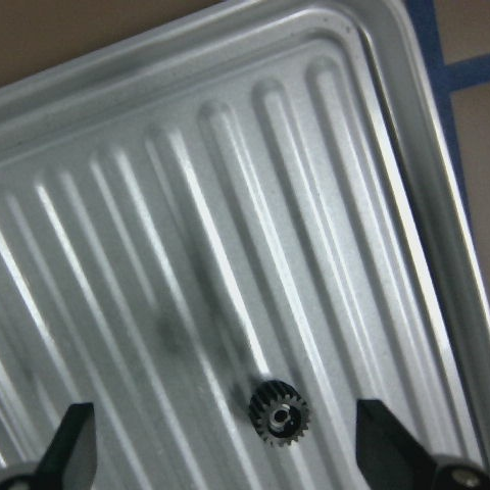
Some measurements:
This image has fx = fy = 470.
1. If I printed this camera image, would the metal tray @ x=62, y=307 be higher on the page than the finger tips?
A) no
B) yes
B
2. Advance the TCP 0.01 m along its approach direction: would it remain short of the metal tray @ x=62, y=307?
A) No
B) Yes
B
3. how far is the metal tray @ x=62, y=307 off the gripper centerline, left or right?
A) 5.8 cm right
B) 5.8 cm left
B
